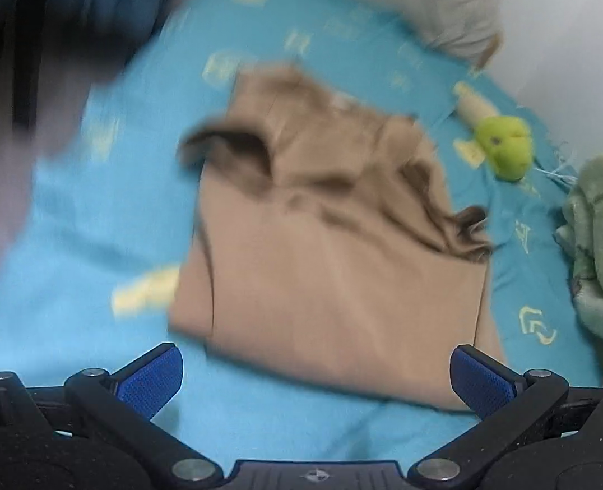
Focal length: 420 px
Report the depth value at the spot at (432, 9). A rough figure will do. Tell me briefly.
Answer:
Approximately 97 centimetres.
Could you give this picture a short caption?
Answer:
A robot gripper hovers over a brown garment spread out on a patterned bed.
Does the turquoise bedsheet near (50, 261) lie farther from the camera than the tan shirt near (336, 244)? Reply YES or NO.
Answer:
NO
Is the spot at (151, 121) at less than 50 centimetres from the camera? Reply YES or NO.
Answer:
YES
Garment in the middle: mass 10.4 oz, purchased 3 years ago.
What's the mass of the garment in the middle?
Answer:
The garment in the middle has a mass of 10.4 oz.
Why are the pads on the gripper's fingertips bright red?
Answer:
They're blue, not red.
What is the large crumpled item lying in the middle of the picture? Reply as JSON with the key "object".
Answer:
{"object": "shirt"}
